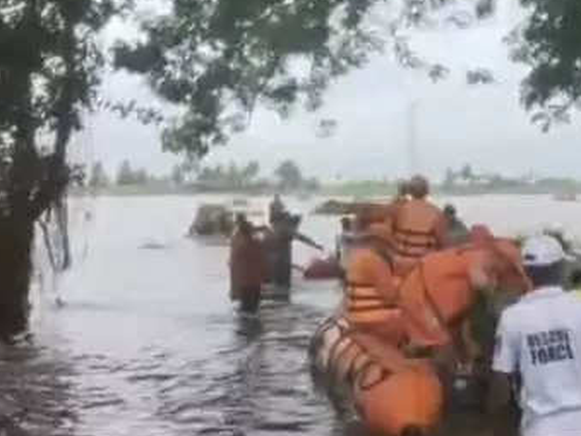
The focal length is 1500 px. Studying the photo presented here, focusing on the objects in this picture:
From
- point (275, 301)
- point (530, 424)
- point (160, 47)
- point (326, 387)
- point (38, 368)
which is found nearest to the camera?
point (530, 424)

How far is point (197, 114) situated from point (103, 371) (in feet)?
23.7

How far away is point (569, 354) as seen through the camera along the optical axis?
5866 millimetres

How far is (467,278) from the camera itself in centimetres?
1051

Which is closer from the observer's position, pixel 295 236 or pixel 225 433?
pixel 225 433

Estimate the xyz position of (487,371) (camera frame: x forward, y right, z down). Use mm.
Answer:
(11500, 1522, 1186)

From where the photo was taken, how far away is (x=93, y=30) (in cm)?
1999

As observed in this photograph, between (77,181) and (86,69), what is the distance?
2.27 meters

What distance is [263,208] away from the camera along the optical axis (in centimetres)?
3818

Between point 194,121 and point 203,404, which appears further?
point 194,121

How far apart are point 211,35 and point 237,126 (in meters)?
5.18

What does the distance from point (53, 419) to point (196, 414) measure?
1158mm

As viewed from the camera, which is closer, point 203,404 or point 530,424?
point 530,424

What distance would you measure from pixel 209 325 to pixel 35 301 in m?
5.91

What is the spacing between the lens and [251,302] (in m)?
22.5

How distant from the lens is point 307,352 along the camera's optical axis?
52.3 feet

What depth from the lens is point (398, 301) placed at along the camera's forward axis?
1087cm

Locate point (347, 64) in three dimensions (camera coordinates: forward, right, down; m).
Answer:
(23.22, 0.88, -2.38)

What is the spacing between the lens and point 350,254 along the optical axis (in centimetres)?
1165

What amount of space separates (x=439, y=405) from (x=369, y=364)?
2.03 ft

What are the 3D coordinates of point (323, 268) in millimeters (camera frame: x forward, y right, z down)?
(23534, 513, 795)

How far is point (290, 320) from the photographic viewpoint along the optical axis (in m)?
21.2

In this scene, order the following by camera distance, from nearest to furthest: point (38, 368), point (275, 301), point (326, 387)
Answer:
point (326, 387) < point (38, 368) < point (275, 301)
